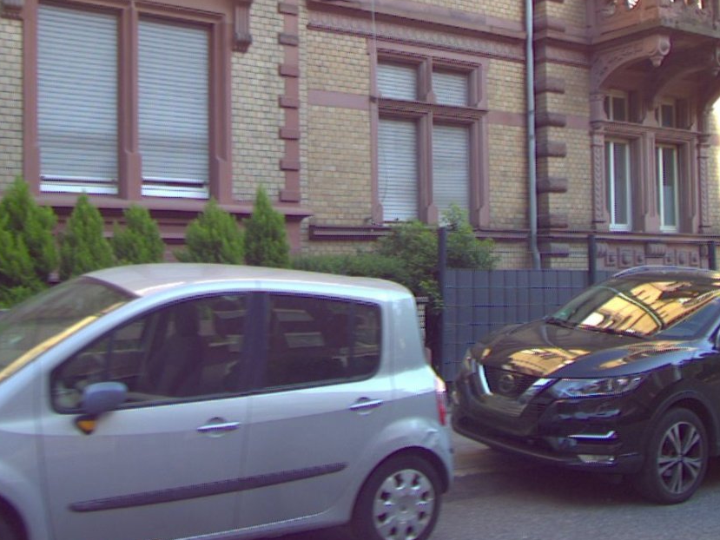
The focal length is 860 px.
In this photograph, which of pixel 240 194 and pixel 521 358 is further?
pixel 240 194

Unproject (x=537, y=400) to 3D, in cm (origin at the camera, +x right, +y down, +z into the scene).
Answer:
(128, 93, 650)

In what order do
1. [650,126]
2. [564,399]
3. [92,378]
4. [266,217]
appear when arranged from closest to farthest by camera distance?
[92,378], [564,399], [266,217], [650,126]

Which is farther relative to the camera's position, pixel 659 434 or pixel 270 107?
pixel 270 107

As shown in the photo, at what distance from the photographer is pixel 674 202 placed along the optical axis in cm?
1600

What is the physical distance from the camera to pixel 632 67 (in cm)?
1498

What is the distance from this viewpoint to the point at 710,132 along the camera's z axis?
639 inches

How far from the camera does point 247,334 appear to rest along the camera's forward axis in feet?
14.7

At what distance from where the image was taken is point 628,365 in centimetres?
619

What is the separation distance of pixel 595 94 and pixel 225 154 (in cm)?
678

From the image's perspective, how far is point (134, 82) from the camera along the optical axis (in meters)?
9.75

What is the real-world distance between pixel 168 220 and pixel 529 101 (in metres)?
6.61

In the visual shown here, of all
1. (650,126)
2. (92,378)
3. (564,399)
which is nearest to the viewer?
(92,378)

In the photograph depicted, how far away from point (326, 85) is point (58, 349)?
26.7 feet

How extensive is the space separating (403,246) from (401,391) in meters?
5.58

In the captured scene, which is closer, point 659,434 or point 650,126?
point 659,434

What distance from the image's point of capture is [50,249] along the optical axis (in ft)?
26.1

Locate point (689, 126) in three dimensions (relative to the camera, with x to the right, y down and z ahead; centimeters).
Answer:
(572, -244, 1583)

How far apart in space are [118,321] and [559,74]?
1121 cm

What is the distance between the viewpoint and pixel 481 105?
13156 mm

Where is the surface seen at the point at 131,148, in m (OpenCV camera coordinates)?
(-2.61, -1.33, 9.51)

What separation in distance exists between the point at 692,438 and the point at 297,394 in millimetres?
3480

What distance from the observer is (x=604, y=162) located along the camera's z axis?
49.1 ft
